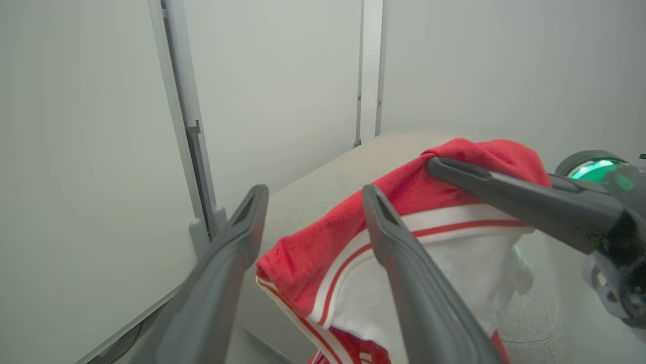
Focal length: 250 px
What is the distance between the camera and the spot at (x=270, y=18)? ~762 millimetres
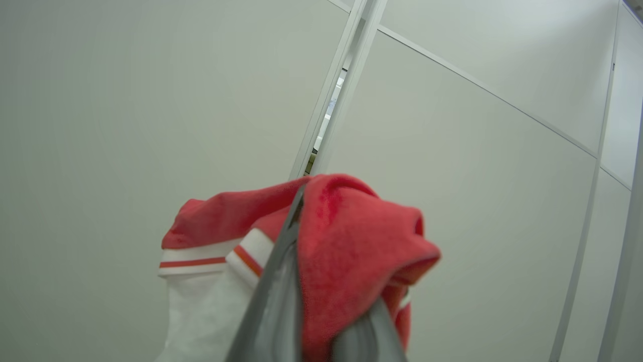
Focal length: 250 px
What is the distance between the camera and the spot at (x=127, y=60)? ~481 millimetres
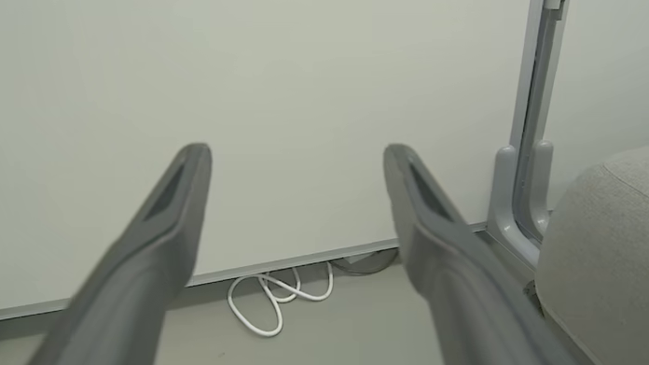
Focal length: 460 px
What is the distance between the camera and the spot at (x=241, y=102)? ~678 millimetres
